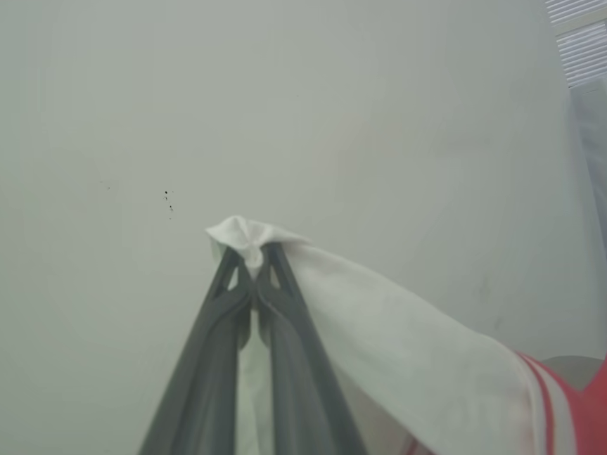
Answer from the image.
**How far does the camera sit from point x=41, y=371?
1) 0.798 m
2) 1.548 m
3) 0.412 m**
3)

**Can you estimate how far point x=8, y=19 is from point x=41, y=371?
1) 0.773 m
2) 0.290 m
3) 0.473 m**
3)

**Estimate the distance between the camera and point x=62, y=39.
1) 0.201 m
2) 0.046 m
3) 0.096 m
4) 0.422 m**
4)

**Please compute the straight-line distance between point x=9, y=130 and point x=87, y=145.
1) 0.020 m
2) 0.058 m
3) 0.098 m
4) 0.034 m**
3)

**In three-dimensional space, how far apart are point x=62, y=39 and point x=174, y=134?
1) 0.122 m
2) 0.197 m**
2)

**Could you estimate how far point x=174, y=134 is from the camera?
1) 0.472 m
2) 0.256 m**
1)

**I want to know how far point x=50, y=364 is from the camera.
1) 0.848 m
2) 0.416 m**
2)

**Depth estimate for point x=87, y=145, please.
1) 0.436 m
2) 0.951 m
3) 0.200 m**
1)

